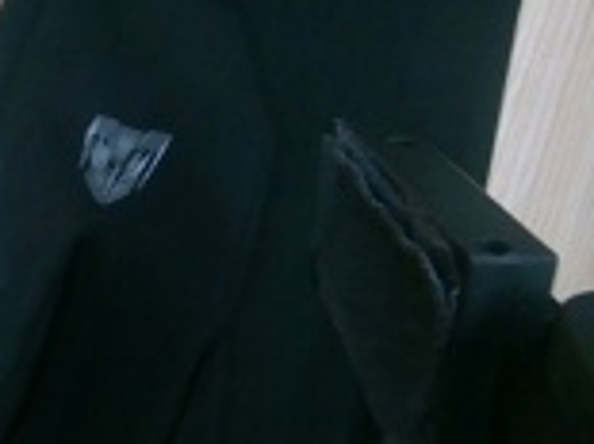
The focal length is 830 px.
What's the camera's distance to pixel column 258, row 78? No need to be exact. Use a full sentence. Pixel column 258, row 78 sits 154 mm from the camera.
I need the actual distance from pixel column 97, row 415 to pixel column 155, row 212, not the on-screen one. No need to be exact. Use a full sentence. The real-world distance between pixel column 97, row 415 and pixel column 155, row 212 is approximately 37 mm.
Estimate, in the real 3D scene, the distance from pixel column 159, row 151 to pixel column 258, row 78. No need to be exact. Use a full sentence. The estimated distance from pixel column 258, row 78 to pixel column 159, row 151 is 23 mm.
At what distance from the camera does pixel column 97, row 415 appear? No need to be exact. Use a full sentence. The camera depth at pixel column 97, row 415 is 142 mm.
